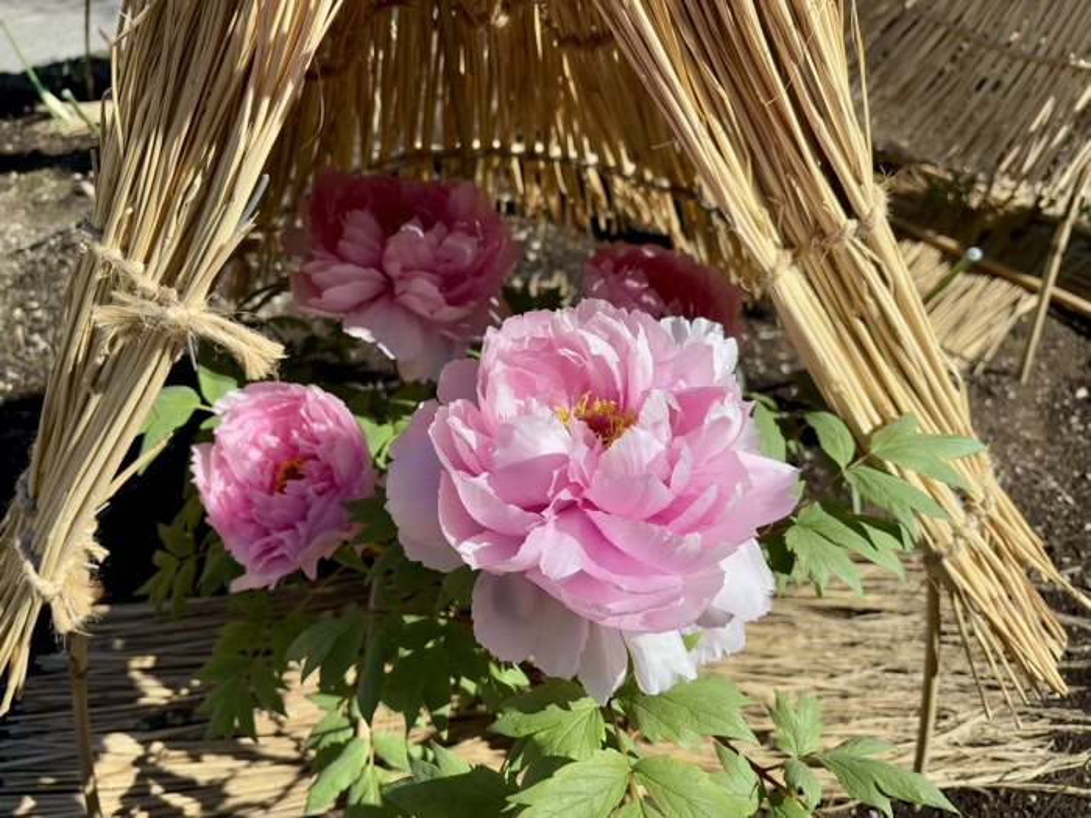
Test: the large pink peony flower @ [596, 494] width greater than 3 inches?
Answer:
Yes.
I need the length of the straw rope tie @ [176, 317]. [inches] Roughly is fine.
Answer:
Roughly 4 inches.
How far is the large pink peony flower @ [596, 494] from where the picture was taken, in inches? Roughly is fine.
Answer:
Roughly 27 inches.
